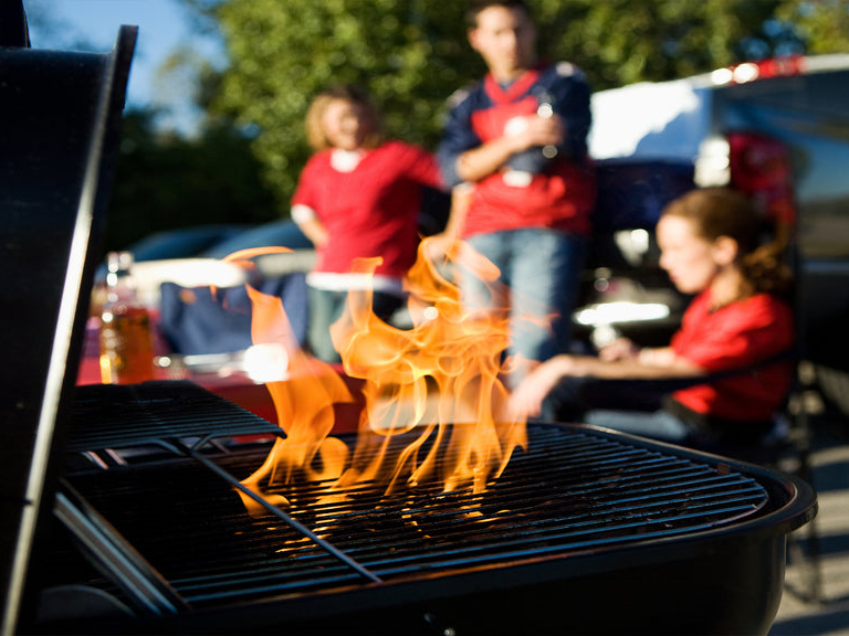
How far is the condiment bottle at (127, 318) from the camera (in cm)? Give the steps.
Edge pixels: (124, 252), (127, 384)
Actual size ~ 34.8 cm
Apparent size = sqrt((127 - 124)**2 + (384 - 252)**2) = 132 px
Focal length ~ 930 px
Distance = focal length * actual size / apparent size = 930 * 34.8 / 132 = 245.2 cm
